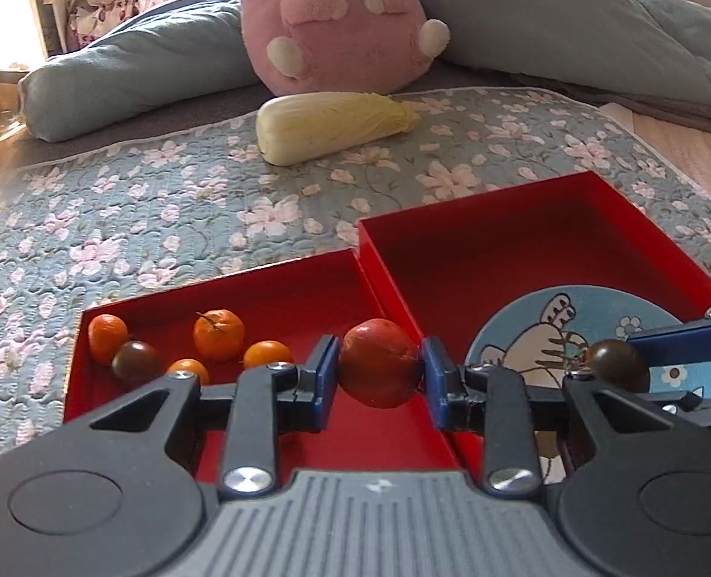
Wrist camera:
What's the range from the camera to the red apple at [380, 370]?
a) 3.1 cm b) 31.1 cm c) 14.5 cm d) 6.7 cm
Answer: c)
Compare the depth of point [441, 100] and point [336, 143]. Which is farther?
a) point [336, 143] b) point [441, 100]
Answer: b)
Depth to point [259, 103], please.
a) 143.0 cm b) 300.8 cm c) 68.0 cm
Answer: c)
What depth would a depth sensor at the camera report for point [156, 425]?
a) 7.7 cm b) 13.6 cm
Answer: a)
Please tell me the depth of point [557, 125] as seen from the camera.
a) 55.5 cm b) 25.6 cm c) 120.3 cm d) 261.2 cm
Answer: a)
